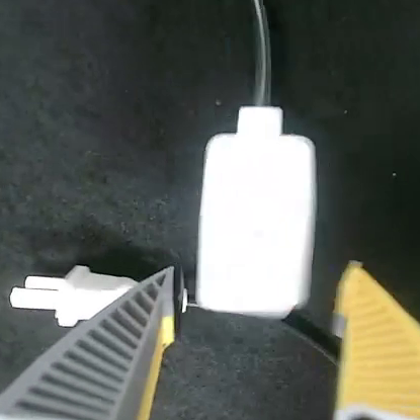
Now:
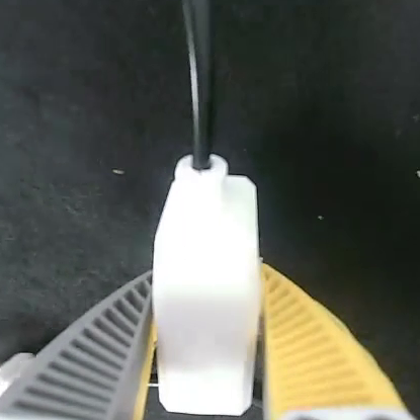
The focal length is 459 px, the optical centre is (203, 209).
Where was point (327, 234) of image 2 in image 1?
[395, 193]
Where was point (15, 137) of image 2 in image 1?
[118, 54]
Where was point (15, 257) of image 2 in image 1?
[92, 174]
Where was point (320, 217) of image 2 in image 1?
[393, 176]
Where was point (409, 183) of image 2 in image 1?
out of view
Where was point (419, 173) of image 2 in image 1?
out of view
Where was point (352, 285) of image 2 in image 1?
[404, 242]
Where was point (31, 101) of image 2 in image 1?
[143, 20]
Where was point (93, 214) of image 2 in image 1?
[180, 143]
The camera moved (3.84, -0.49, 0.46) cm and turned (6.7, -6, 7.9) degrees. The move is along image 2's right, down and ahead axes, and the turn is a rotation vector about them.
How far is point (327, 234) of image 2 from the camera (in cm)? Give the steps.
Same point in image 1: (395, 193)
Lens distortion: small
With the camera's turn undone = (395, 193) rotated by (-6.7, 6, -7.9) degrees = (453, 216)
Shift in x = 453 - 327 = 126 px
Pixels from centre = 453 - 203 = 250 px
Depth = (focal length * move right - pixels from centre * move ahead) / shift = (459 * 3.84 - 250 * 0.46) / 126 = (1762.56 - 115) / 126 = 1647.56 / 126 = 13.1 cm
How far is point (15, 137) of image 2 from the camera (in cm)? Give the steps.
Same point in image 1: (118, 54)
Lens distortion: small
With the camera's turn undone = (118, 54) rotated by (-6.7, 6, -7.9) degrees = (153, 123)
Shift in x = 153 - 15 = 138 px
Pixels from centre = 153 - 203 = -50 px
Depth = (focal length * move right - pixels from centre * move ahead) / shift = (459 * 3.84 - (-50) * 0.46) / 138 = (1762.56 - (-23)) / 138 = 1785.56 / 138 = 12.9 cm
